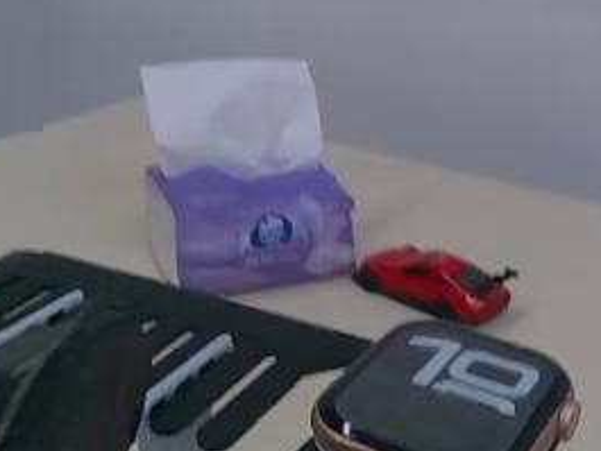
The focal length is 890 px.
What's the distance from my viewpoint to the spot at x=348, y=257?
about 57.6 centimeters
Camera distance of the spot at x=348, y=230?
about 57.1 centimeters
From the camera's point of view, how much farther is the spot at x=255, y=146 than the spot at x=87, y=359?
about 49.9 centimeters
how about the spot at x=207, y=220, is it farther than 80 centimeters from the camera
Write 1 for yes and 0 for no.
0
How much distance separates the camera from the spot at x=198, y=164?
about 56.7 centimeters
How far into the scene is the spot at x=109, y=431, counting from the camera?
about 9.0 centimeters
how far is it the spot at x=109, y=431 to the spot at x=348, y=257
about 48.9 centimeters
